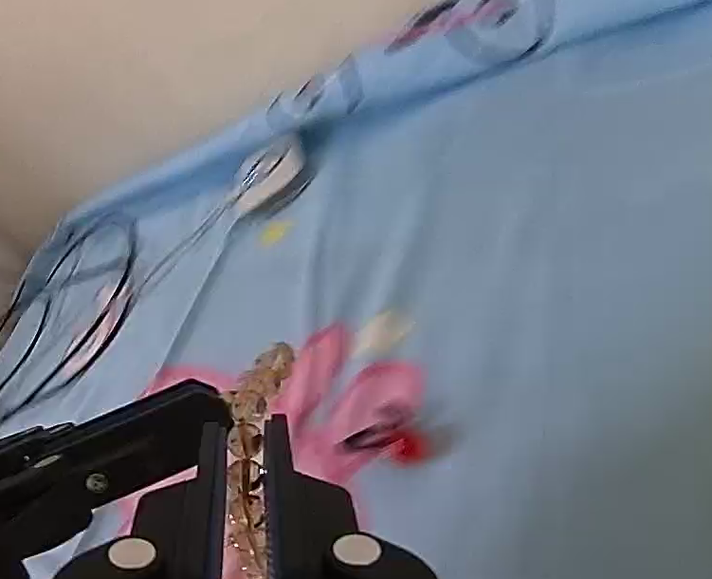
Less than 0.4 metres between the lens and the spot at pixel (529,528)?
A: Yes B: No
A
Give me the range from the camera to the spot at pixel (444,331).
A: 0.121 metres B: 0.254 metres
B
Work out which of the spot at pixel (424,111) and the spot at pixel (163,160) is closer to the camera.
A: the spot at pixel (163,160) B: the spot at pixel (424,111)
B
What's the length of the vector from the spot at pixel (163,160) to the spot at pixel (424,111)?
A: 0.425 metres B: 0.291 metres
B
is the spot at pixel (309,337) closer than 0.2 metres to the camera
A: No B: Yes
A
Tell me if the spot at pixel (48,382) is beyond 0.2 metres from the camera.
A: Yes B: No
A
